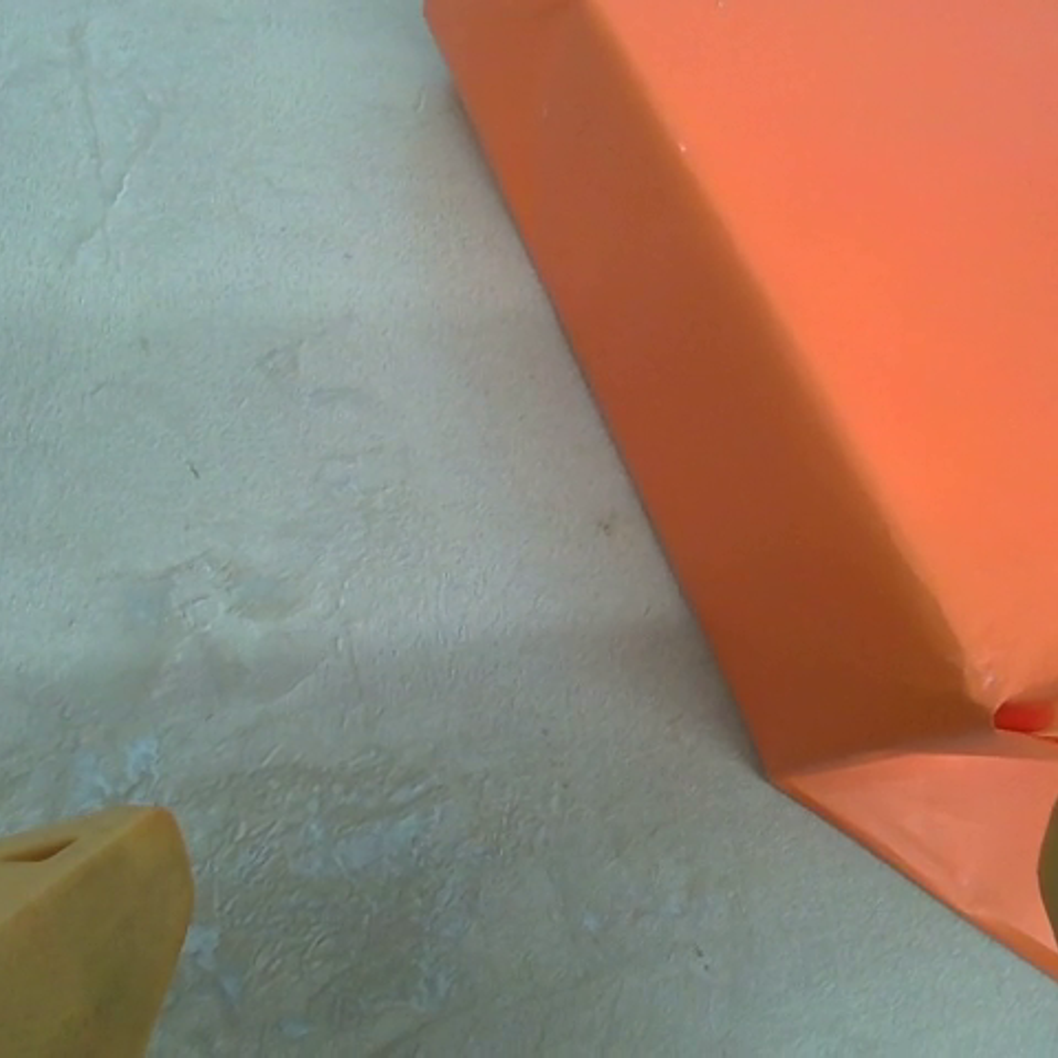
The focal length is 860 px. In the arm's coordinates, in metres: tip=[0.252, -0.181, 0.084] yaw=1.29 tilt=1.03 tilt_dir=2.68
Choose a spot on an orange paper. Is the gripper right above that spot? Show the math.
Orange paper: at (944, 340)
Spot straight below the gripper: (489, 912)
Gap right in the picture ≈ 0.057 m
Gap up in the picture ≈ 0.083 m
Picture right, in the arm's axes = (cos(yaw), sin(yaw)) = (cos(1.29), sin(1.29)) = (0.277, 0.961)
Picture up, in the arm's axes = (-sin(yaw), cos(yaw)) = (-0.961, 0.277)
Move = gap right × picture right + gap up × picture up = 0.057 × (0.277, 0.961) + 0.083 × (-0.961, 0.277) = (-0.064, 0.078) m
New position = tip + move = (0.252, -0.181) + (-0.064, 0.078) = (0.188, -0.103) m
Distance to move = √((-0.064)² + 0.078²) = 0.101 m
Lined up (within 0.02 m)? 0.101 ≥ 0.02, so no
